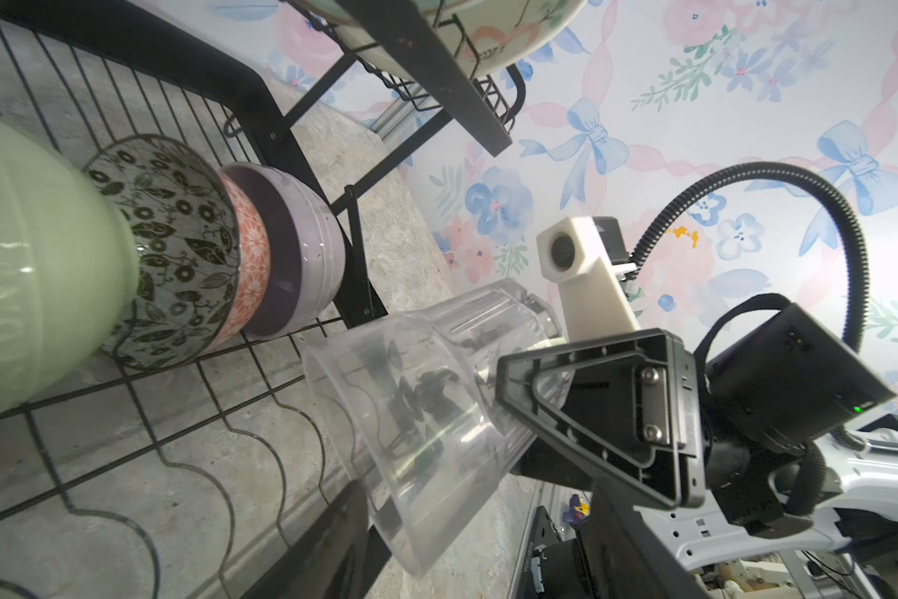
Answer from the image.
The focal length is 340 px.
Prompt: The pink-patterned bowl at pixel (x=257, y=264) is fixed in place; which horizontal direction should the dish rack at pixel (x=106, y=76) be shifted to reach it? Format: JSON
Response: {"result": "right"}

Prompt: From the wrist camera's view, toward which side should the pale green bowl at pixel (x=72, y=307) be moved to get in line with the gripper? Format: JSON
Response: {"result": "right"}

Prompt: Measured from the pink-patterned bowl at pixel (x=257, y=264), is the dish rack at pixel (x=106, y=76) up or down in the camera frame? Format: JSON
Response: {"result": "up"}

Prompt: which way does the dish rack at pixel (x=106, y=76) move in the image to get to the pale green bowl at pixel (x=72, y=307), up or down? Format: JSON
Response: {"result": "down"}

